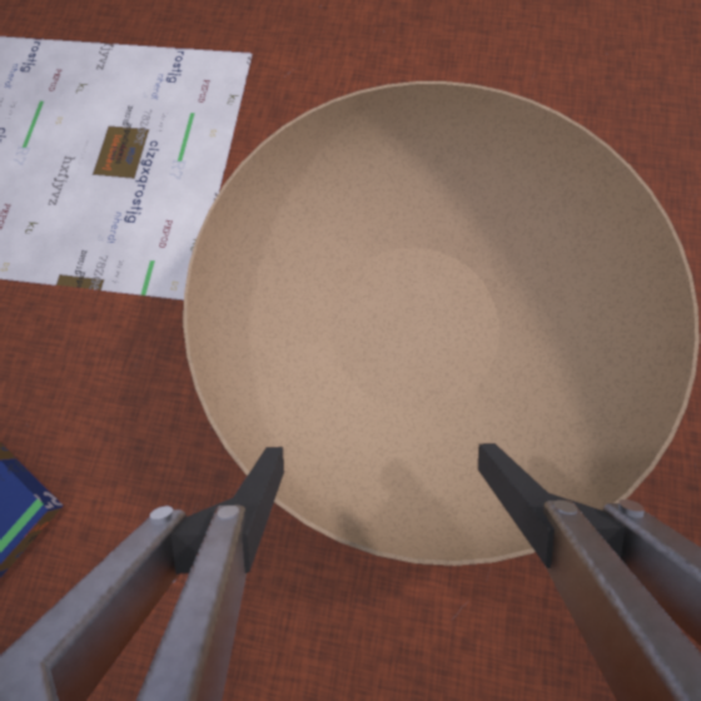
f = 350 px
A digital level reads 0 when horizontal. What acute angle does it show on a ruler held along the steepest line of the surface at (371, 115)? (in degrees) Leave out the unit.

77

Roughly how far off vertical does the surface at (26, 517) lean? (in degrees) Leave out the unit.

90

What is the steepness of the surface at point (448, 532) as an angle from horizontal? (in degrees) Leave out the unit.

63

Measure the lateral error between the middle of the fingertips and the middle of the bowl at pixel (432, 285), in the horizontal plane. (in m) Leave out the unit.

0.080

